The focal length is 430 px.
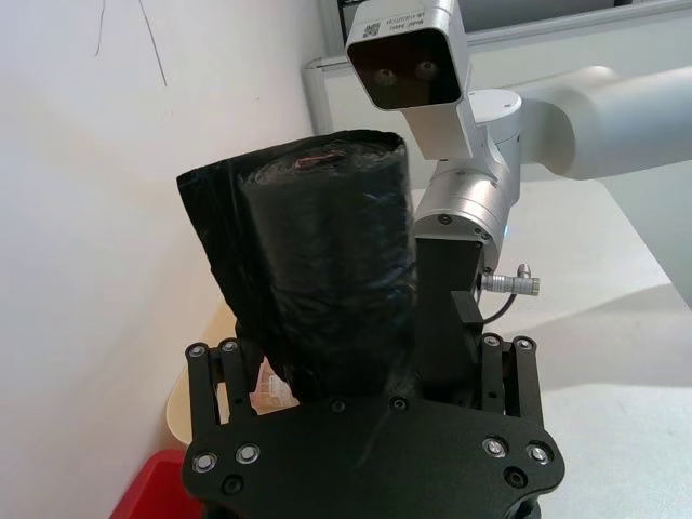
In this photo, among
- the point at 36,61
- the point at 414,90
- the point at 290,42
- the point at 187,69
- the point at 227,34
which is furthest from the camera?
the point at 290,42

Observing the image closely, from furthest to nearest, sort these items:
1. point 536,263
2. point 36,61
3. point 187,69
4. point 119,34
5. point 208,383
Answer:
1. point 536,263
2. point 187,69
3. point 119,34
4. point 36,61
5. point 208,383

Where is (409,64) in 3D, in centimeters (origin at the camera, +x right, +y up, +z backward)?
(2.7, 8.3, -18.0)

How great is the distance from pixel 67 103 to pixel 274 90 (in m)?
0.469

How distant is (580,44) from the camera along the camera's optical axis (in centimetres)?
82.3

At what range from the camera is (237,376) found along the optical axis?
0.481 ft

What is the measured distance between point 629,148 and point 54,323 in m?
0.414

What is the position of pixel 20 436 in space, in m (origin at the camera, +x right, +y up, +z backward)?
(-0.198, -0.107, -0.256)

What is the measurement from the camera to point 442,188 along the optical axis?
0.857ft

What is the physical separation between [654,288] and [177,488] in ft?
1.949

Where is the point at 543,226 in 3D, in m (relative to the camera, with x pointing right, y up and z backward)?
(0.329, 0.057, -0.704)

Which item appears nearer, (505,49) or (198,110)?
(198,110)

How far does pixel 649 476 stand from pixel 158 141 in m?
0.530

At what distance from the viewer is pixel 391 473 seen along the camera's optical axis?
0.100 metres

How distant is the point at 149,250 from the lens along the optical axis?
391mm

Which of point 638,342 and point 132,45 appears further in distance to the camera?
point 638,342

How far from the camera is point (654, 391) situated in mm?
421

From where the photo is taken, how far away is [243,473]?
0.102 meters

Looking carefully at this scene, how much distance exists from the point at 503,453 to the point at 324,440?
0.044 meters

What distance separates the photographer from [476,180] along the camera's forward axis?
10.25 inches

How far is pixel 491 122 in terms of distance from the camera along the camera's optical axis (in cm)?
27.3

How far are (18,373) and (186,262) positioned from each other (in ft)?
0.668

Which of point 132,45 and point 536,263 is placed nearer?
point 132,45
